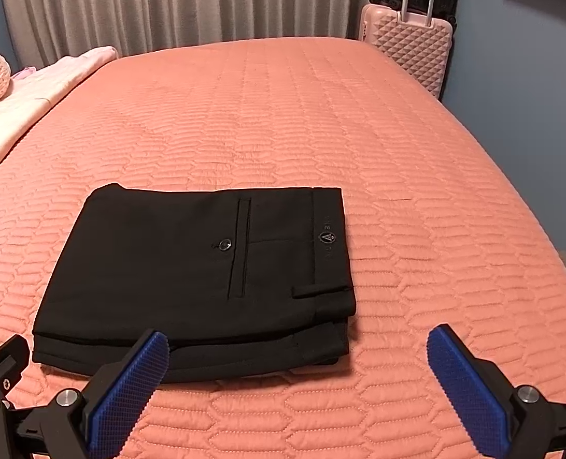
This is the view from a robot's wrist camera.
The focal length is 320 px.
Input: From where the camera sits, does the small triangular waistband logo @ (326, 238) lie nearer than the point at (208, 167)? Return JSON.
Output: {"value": true}
